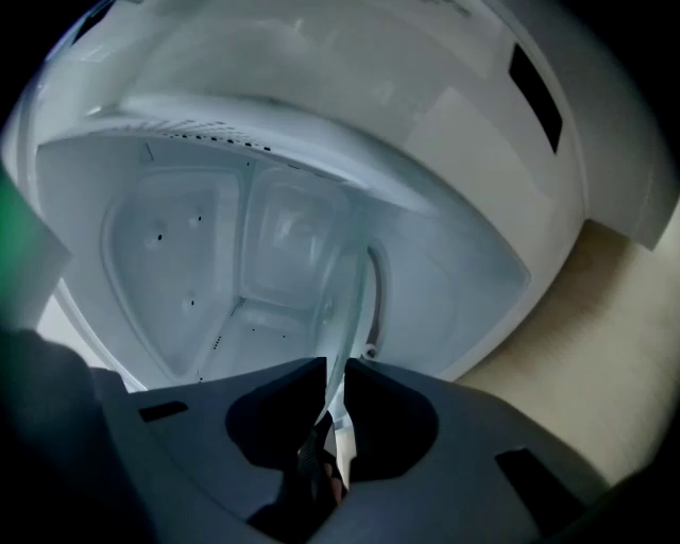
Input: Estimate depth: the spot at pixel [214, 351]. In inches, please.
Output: 8.7 inches.
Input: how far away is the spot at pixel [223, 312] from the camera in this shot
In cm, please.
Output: 27.2 centimeters.
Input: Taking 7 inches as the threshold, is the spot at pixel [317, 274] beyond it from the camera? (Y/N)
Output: Y.
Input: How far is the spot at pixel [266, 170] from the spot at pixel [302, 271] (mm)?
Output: 196 millimeters.
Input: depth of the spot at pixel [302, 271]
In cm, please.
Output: 32.5 centimeters.
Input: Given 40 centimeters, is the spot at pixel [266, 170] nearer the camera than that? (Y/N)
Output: Y.
